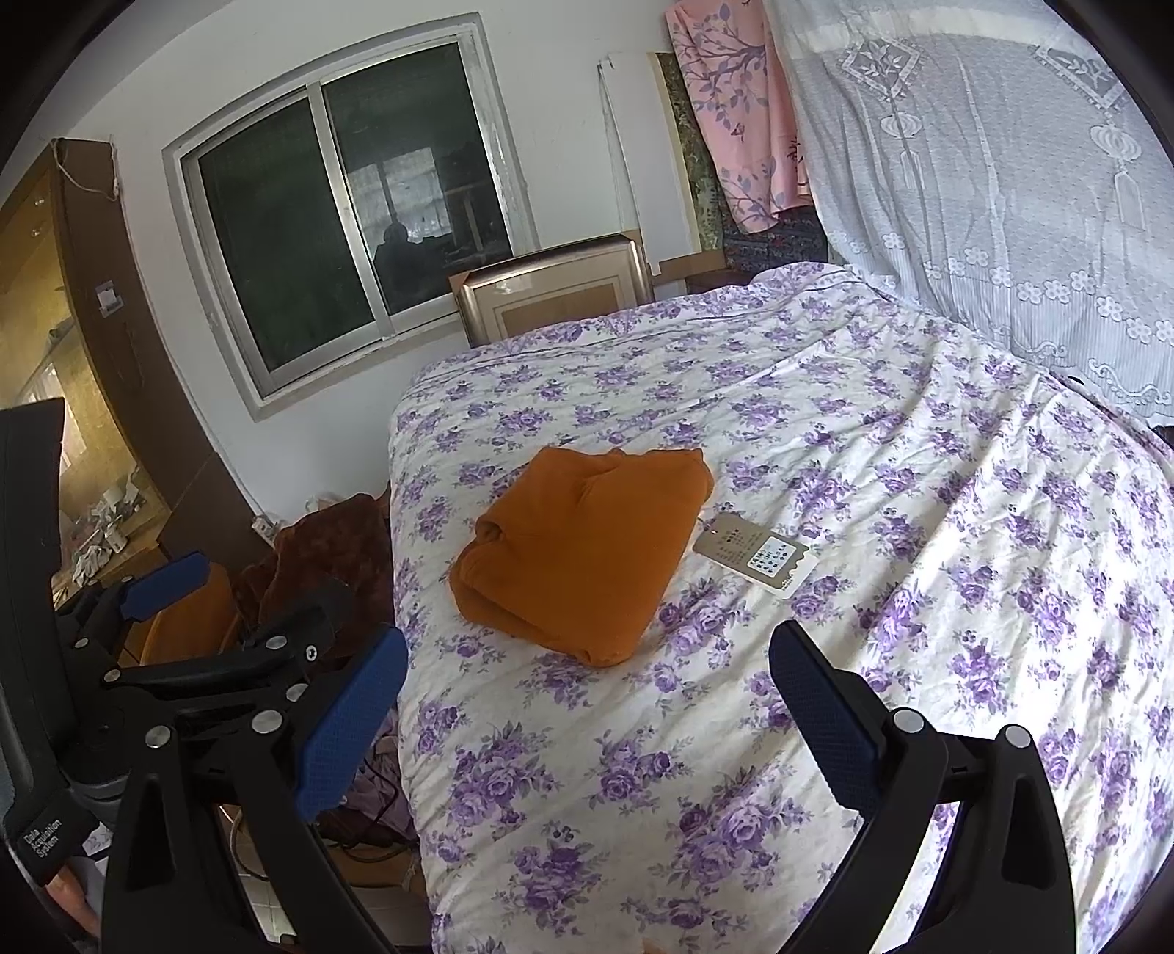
ok so the floral bedspread at column 679, row 753 and the orange garment at column 569, row 564, which one is further away from the camera in this shot
=> the orange garment
The orange garment at column 569, row 564 width?
=> 144 millimeters
